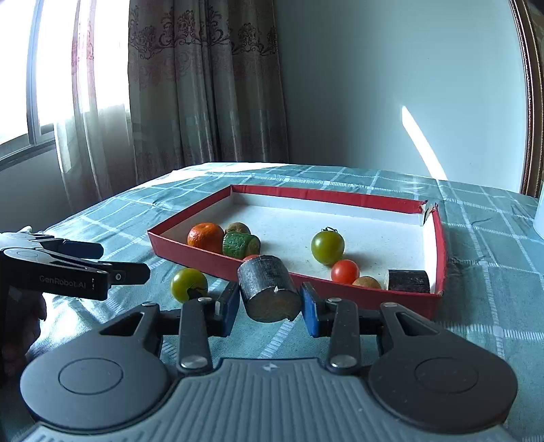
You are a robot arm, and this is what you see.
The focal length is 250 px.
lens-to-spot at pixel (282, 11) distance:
105.6 centimeters
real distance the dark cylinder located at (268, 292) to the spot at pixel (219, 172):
56.7 centimeters
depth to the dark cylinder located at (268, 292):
11.2 centimeters
